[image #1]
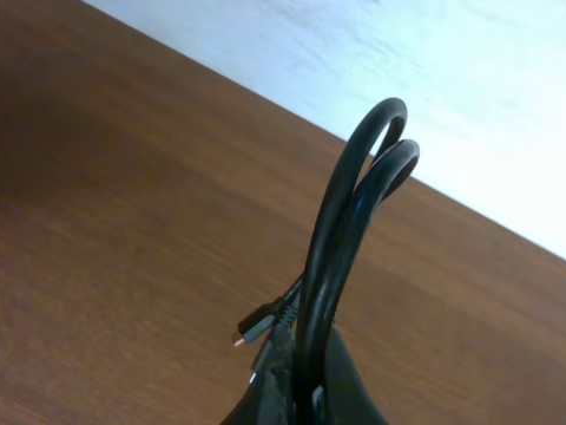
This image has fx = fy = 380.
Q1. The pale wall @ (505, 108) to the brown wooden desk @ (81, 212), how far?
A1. It's about 43.0 cm.

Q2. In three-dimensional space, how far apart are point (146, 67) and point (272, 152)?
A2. My estimate is 19.3 cm.

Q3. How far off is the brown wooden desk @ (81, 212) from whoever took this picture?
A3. The brown wooden desk @ (81, 212) sits about 36.9 cm away.

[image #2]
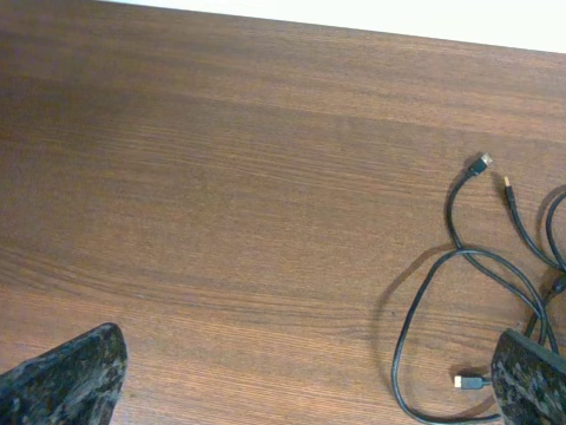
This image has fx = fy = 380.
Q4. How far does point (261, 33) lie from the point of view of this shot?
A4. 55.6 cm, roughly.

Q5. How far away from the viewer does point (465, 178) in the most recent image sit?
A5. It's roughly 45.6 cm from the lens.

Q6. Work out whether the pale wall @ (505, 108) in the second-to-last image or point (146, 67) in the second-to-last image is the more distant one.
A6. Point (146, 67) in the second-to-last image is the more distant one.

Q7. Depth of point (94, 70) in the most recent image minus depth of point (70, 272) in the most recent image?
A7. Point (94, 70) in the most recent image is farther by 9.7 cm.

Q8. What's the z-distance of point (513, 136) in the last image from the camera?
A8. Somewhere near 47.1 cm.

